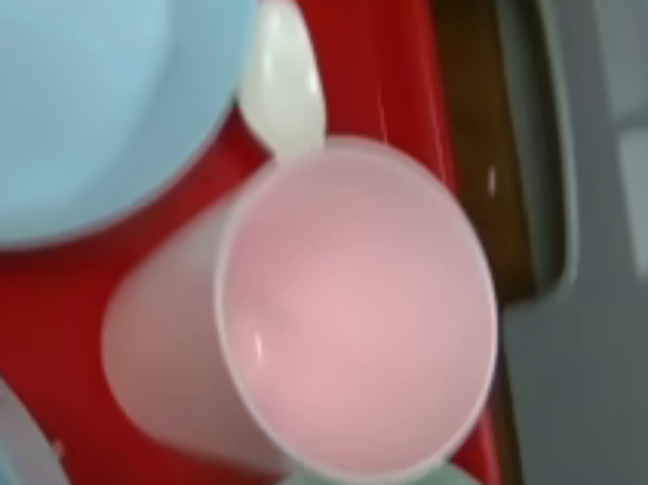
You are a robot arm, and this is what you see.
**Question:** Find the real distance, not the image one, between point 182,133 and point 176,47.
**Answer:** 3.2 centimetres

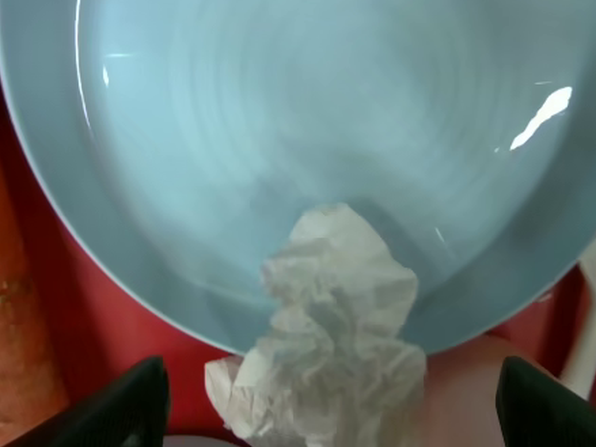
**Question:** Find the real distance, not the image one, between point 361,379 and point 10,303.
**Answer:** 10.5 centimetres

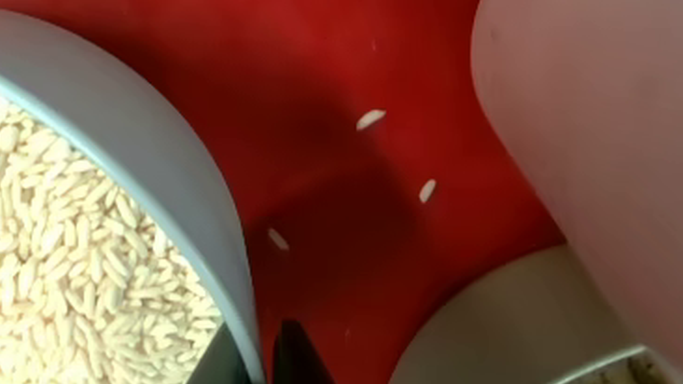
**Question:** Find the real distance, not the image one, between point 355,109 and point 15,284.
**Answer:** 7.8 centimetres

